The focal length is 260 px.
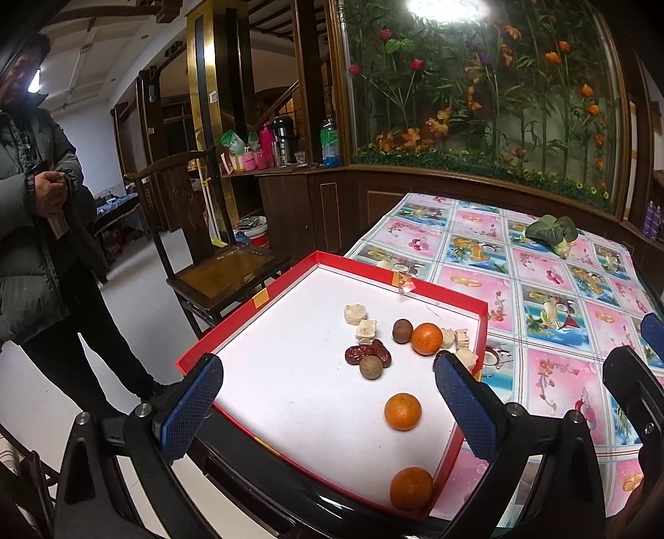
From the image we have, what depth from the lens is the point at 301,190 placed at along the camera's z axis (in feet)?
4.93

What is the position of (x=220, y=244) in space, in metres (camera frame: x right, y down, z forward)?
(-0.864, -0.293, 1.891)

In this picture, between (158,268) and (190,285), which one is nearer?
(190,285)

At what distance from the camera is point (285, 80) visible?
333.3cm

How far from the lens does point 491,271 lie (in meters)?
0.38

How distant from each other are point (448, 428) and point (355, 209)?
1513 millimetres

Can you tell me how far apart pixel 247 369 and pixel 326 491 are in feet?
0.49

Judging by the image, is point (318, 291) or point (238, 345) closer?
point (238, 345)

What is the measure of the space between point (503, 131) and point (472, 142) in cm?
20.4

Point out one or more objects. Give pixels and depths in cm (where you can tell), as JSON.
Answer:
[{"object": "wooden chair", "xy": [224, 265], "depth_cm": 102.4}, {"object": "white floor", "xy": [291, 398], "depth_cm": 21.7}, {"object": "grey padded jacket", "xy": [37, 232]}]

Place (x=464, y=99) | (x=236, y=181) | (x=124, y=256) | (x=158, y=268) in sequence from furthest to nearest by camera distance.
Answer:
1. (x=124, y=256)
2. (x=158, y=268)
3. (x=236, y=181)
4. (x=464, y=99)

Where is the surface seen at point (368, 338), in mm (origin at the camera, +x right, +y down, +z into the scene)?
(39, 57, 250)

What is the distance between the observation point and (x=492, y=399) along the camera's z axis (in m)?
0.07

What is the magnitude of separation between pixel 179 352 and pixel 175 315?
0.39m

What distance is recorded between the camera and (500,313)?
0.29 meters

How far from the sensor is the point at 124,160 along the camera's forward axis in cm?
295.2

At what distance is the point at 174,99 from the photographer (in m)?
3.14

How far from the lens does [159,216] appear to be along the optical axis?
3.00 m
